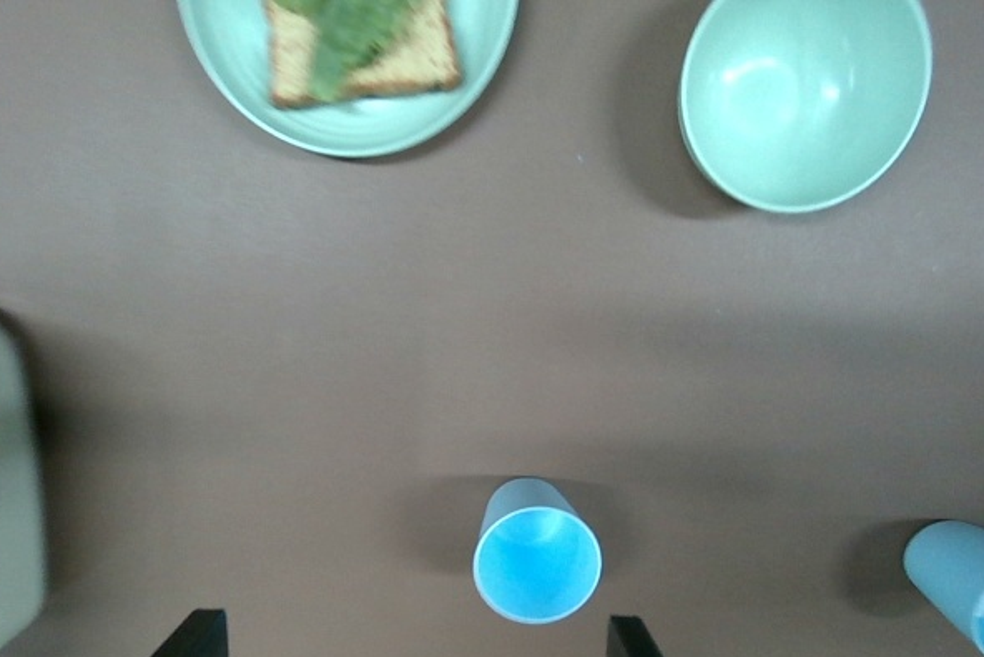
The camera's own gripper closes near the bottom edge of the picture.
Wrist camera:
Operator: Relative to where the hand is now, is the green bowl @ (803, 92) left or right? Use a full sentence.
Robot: To line up with the green bowl @ (803, 92), the gripper must shift right.
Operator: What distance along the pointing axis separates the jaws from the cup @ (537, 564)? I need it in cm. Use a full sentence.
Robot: In the pointing direction, the distance still to close between the jaws and the cup @ (537, 564) is 28.1 cm.
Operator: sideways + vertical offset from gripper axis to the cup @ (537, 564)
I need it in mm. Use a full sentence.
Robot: Aligning the claw with the cup @ (537, 564) in gripper coordinates takes 65 mm to the right and 73 mm down.
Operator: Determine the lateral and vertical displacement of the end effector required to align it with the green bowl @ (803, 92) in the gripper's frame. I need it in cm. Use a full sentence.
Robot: To center the green bowl @ (803, 92) on the tool axis, the gripper moves 22.0 cm to the right and 23.3 cm up.
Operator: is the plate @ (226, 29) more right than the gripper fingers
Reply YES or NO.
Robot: NO
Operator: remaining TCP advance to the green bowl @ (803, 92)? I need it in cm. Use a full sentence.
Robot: Moving straight along its axis, the tool tip reaches the level of the green bowl @ (803, 92) after 24.7 cm.
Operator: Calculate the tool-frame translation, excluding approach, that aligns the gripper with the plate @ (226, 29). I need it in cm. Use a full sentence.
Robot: The sideways and vertical offset from the gripper's axis to the plate @ (226, 29) is 13.2 cm to the left and 27.2 cm up.
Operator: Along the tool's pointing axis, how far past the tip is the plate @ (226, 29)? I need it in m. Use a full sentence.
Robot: Along where the gripper points, the separation between its tips and the plate @ (226, 29) is 0.251 m.
